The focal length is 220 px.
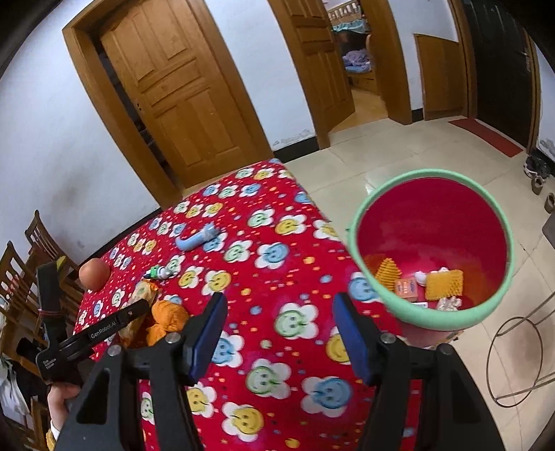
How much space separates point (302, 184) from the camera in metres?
1.337

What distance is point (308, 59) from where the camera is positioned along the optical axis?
1359 millimetres

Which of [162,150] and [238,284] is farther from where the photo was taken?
[162,150]

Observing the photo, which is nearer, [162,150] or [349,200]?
[349,200]

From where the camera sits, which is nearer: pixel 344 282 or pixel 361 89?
pixel 344 282

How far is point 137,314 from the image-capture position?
0.200m

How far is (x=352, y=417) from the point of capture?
0.332 ft

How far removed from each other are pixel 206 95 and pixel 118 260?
1435 mm

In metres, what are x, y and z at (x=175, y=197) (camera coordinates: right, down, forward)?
(-0.874, -0.249, 1.702)

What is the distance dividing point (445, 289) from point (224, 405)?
42.4 centimetres

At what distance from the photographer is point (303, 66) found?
115.3 centimetres

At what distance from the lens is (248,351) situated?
0.169 meters

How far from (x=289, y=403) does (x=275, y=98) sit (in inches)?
59.58

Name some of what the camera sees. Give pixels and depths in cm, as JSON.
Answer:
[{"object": "red bin", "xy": [433, 222], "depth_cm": 31.5}]

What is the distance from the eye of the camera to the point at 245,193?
1.194 feet

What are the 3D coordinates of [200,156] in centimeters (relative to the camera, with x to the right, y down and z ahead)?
(-64.7, -59.8, 168.9)

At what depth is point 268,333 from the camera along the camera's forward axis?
0.176 m

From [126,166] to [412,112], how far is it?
7.899 ft
